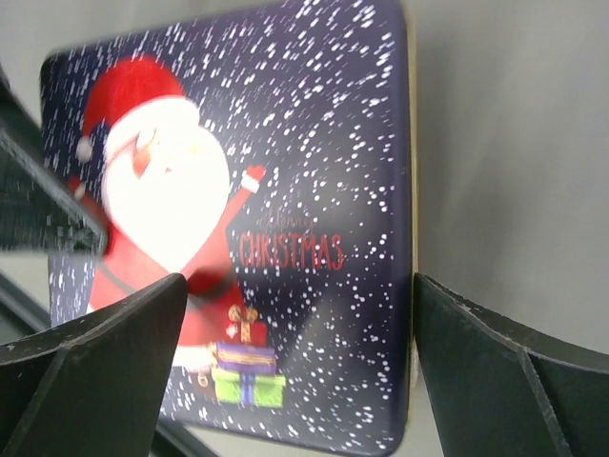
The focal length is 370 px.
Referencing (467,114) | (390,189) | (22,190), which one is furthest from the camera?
(467,114)

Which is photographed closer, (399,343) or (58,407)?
(58,407)

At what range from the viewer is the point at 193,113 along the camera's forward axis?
0.150 m

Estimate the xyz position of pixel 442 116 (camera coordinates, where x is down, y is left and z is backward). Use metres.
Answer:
(-0.051, -0.063, -0.169)

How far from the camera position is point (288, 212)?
0.453 feet

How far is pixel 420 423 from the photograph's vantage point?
179mm

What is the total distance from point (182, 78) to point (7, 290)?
0.967ft

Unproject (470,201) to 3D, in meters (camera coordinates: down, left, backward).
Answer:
(-0.012, -0.074, -0.166)

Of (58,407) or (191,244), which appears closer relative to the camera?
(58,407)

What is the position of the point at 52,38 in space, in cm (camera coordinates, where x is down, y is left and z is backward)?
(-14.4, 19.0, -28.2)

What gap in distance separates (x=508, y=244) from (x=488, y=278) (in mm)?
17

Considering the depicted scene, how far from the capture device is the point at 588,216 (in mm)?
148

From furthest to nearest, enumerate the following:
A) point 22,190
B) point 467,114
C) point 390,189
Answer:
1. point 467,114
2. point 22,190
3. point 390,189

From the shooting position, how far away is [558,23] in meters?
0.150

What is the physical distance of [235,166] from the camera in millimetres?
145

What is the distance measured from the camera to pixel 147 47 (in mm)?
156

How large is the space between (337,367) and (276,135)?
8.7 centimetres

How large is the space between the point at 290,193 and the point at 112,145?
88 millimetres

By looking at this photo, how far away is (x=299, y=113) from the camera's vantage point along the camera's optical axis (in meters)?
0.134

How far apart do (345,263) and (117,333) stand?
0.074 m

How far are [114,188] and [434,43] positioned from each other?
0.158 m

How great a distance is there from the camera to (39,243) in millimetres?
152

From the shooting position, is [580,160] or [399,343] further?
[580,160]
